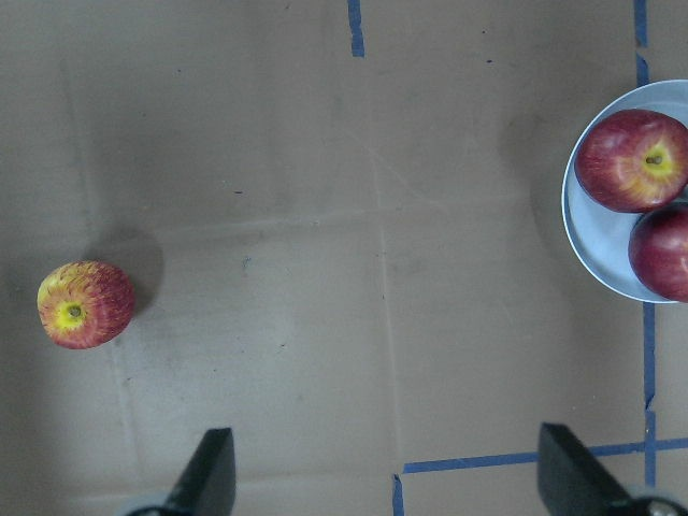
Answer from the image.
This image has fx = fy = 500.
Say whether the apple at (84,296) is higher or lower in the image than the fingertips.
higher
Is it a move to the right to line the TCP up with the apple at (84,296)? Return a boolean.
false
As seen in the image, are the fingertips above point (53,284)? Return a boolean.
false
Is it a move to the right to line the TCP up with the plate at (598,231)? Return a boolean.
true
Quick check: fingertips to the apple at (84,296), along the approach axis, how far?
8.8 in
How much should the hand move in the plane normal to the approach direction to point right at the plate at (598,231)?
right 8.0 in, up 2.1 in
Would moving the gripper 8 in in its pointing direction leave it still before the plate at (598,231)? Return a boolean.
true
